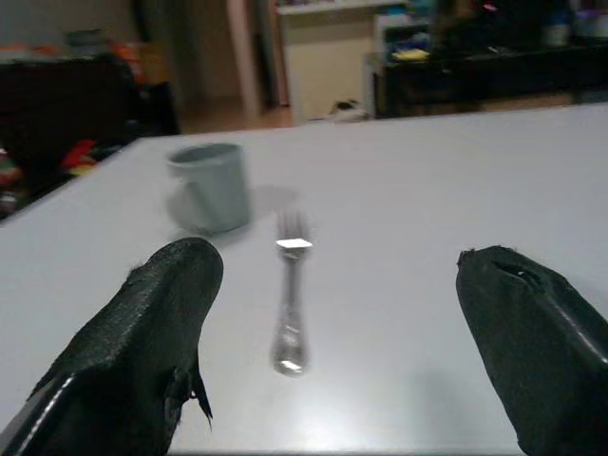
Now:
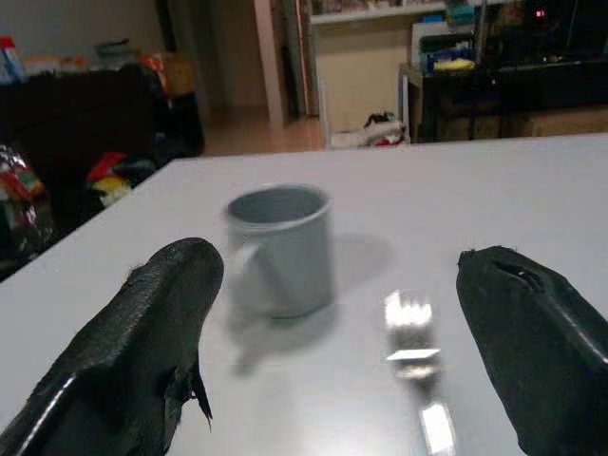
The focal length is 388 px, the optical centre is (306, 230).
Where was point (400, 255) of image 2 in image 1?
[320, 197]
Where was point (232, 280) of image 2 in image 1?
[177, 206]
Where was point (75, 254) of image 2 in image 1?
[54, 208]
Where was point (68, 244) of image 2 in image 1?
[47, 202]
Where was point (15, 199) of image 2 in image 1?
out of view
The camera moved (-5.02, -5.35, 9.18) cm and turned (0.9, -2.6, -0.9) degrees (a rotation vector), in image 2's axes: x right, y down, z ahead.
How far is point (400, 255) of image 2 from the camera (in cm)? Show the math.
Same point in image 1: (320, 197)
Lens distortion: small
Without the rotation = (320, 197) rotated by (-0.9, 2.6, 0.9) degrees = (338, 203)
Disparity in x = 338 - 400 = -62 px
Pixels from centre = 338 - 306 = 32 px
Depth = (focal length * move right - pixels from centre * move ahead) / disparity = (388 * (-5.02) - 32 * 9.18) / (-62) = (-1947.76 - 293.76) / (-62) = -2241.52 / (-62) = 36.2 cm
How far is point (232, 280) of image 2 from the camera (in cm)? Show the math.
Same point in image 1: (177, 206)
Lens distortion: small
Without the rotation = (177, 206) rotated by (-0.9, 2.6, 0.9) degrees = (197, 211)
Disparity in y = 211 - 280 = -69 px
Pixels from centre = 211 - 230 = -19 px
Depth = (focal length * move down - pixels from centre * move ahead) / disparity = (388 * (-5.35) - (-19) * 9.18) / (-69) = (-2075.8 - (-174.42)) / (-69) = -1901.38 / (-69) = 27.6 cm
